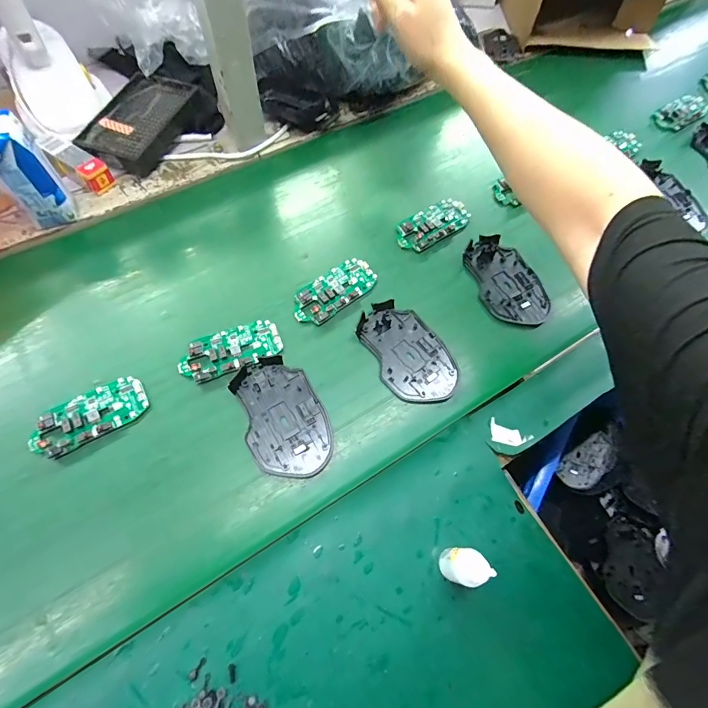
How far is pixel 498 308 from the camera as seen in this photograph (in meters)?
0.440

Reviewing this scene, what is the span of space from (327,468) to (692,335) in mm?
272

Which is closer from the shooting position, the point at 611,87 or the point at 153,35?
the point at 153,35

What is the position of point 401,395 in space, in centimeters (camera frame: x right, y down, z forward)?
(4.6, 4.0, 39.0)

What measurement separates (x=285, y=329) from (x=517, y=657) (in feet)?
1.104

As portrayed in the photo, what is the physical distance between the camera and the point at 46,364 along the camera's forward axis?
386 millimetres

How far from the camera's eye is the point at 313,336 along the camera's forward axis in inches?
16.23

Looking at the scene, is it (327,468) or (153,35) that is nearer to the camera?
(327,468)

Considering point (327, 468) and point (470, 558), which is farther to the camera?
point (327, 468)

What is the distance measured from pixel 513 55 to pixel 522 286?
1.470ft

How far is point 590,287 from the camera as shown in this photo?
0.982 ft

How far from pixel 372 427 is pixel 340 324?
0.113 meters

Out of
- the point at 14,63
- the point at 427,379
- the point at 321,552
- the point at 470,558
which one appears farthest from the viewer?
the point at 14,63

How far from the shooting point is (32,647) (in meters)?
0.293

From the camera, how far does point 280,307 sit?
1.387ft

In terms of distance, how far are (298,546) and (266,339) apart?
0.193 m

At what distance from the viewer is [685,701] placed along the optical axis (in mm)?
187

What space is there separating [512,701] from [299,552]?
0.613ft

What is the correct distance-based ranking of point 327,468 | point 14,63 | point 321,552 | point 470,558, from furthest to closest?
point 14,63
point 327,468
point 321,552
point 470,558

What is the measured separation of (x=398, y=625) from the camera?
30.8 centimetres

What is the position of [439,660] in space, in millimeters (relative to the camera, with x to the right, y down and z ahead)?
(64, 230, 303)

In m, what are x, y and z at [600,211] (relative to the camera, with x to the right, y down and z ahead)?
(0.180, -0.104, 0.293)

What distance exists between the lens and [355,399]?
1.270 feet
